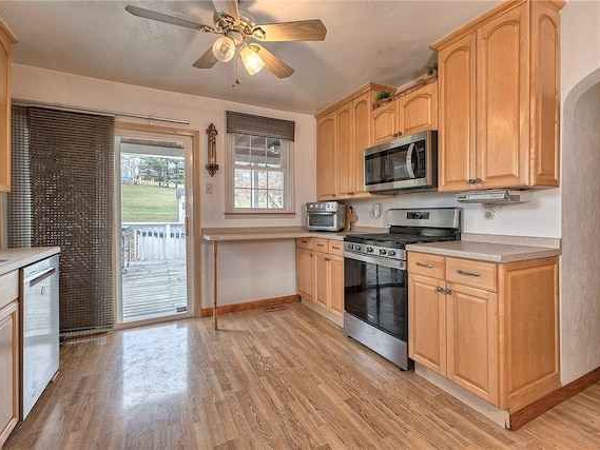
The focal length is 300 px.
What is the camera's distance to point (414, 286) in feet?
7.02

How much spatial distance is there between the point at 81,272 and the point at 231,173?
5.97 feet

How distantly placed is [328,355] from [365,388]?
0.53m

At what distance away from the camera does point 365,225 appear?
3676 millimetres

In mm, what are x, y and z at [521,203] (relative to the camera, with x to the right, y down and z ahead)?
(1523, -145, 2036)

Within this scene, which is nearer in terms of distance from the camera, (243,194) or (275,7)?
(275,7)

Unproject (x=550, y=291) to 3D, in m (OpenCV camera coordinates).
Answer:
(1.54, 0.41, 1.81)

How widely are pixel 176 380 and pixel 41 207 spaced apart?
2021mm

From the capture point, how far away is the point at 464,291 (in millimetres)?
1794

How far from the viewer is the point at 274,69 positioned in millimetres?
2192

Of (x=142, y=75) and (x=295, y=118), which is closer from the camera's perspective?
(x=142, y=75)

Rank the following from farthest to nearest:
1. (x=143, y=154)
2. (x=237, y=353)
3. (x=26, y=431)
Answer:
(x=143, y=154)
(x=237, y=353)
(x=26, y=431)

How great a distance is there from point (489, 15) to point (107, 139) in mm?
3383

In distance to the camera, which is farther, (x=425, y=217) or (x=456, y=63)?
(x=425, y=217)

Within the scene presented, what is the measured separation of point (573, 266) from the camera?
1900 mm

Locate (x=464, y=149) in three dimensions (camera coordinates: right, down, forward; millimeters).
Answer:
(1174, -541, 2125)

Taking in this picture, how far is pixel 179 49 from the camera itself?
248cm

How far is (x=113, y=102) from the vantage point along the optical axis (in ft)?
10.3

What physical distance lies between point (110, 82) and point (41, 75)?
533 mm

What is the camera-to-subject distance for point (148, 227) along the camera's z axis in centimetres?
342

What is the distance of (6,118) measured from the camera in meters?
2.26

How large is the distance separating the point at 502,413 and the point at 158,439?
187 cm

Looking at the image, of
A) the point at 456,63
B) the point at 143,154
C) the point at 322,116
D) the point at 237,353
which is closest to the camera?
the point at 456,63
